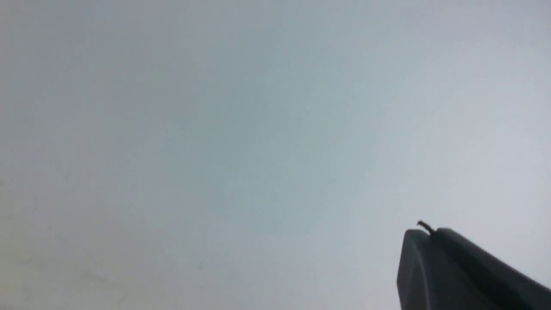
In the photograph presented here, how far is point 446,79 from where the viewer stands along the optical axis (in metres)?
0.558

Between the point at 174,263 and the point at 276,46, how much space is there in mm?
371

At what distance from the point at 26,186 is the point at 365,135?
0.490 metres

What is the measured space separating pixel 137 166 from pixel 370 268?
41.3 cm

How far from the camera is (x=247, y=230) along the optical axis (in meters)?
0.611

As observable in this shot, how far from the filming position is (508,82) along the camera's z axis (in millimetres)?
569

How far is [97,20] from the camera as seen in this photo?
0.482 metres

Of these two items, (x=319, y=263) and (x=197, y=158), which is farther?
(x=319, y=263)

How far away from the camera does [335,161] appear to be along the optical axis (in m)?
0.583

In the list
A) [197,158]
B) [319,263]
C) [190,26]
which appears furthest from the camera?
[319,263]

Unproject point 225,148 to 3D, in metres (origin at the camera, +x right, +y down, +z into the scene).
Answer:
(-0.076, -0.016, 0.558)

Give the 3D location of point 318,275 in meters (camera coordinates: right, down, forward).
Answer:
(0.068, 0.196, 0.657)

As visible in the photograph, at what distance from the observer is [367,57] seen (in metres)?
0.535

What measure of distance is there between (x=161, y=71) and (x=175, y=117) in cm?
6.3

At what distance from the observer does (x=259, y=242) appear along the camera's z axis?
622mm

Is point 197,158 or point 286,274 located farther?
point 286,274

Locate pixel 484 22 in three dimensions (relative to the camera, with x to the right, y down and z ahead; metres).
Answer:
(0.283, -0.189, 0.537)

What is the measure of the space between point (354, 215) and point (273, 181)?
0.145 m

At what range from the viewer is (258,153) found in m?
0.566

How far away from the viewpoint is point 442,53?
1.787 feet

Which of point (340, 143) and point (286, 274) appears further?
point (286, 274)

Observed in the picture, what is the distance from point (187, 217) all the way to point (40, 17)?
324 mm

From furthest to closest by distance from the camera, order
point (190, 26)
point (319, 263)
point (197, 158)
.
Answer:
point (319, 263)
point (197, 158)
point (190, 26)
